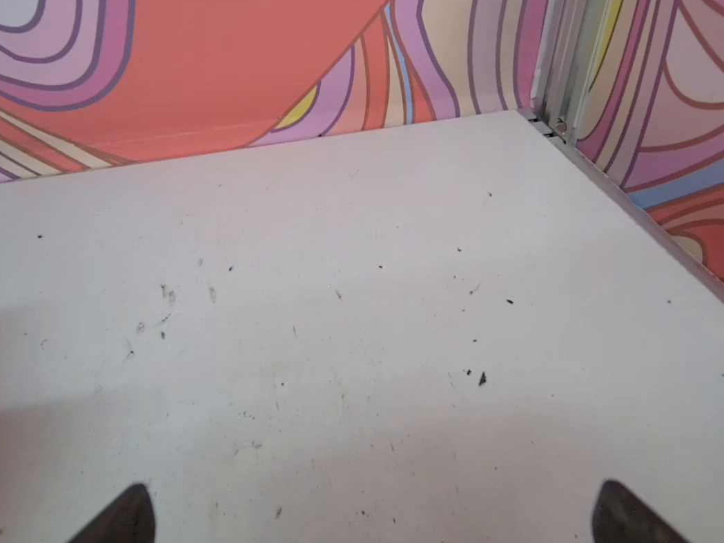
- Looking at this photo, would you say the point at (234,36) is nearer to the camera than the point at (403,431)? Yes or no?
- no
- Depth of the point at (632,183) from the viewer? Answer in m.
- 0.395 meters
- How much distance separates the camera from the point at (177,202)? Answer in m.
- 0.339 meters
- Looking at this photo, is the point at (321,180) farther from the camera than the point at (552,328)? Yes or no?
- yes
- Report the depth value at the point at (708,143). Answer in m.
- 0.315 meters
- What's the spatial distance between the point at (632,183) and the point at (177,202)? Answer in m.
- 0.374 meters
